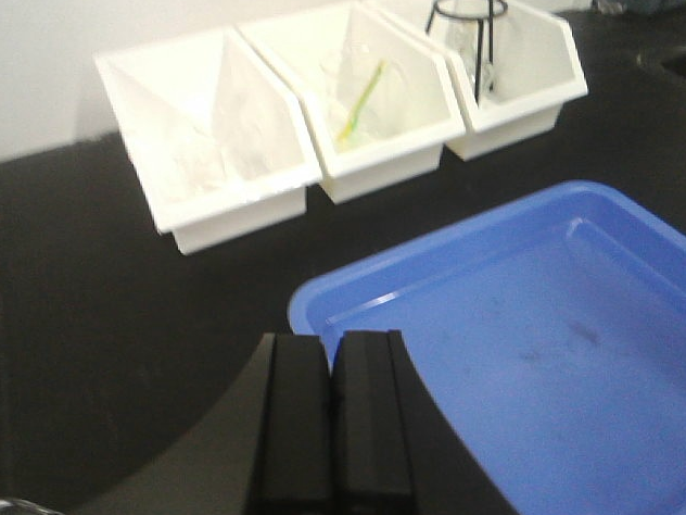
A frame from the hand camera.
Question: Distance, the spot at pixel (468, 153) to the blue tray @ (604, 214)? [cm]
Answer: roughly 15.4 cm

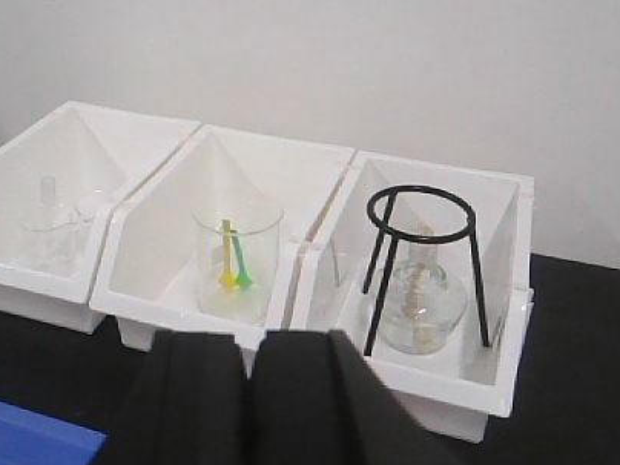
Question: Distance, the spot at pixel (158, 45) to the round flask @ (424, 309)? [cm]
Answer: roughly 39.5 cm

